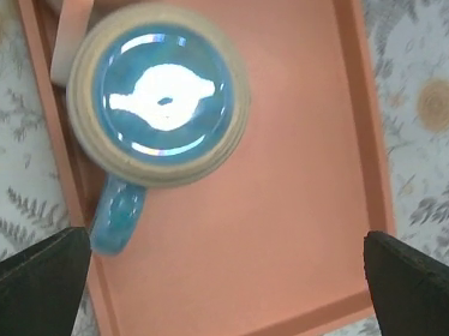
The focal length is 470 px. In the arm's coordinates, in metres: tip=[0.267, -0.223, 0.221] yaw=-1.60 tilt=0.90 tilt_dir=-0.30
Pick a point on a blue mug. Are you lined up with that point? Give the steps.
Blue mug: at (157, 90)
Where the gripper would land if it went straight down: (142, 202)
Gap right in the picture: about -0.011 m, after correcting for the viewing angle (in raw pixels, the point is right of the landing spot)
Gap up in the picture: about 0.058 m
Picture right, in the arm's axes = (cos(yaw), sin(yaw)) = (cos(-1.60), sin(-1.60)) = (-0.029, -1.000)
Picture up, in the arm's axes = (-sin(yaw), cos(yaw)) = (1.000, -0.029)
Move = gap right * picture right + gap up * picture up = -0.011 * (-0.029, -1.000) + 0.058 * (1.000, -0.029) = (0.058, 0.009) m
New position = tip + move = (0.267, -0.223) + (0.058, 0.009) = (0.325, -0.214) m
Length of the move = sqrt(0.058^2 + 0.009^2) = 0.059 m
Lined up (within 0.02 m)? 0.059 >= 0.02, so no
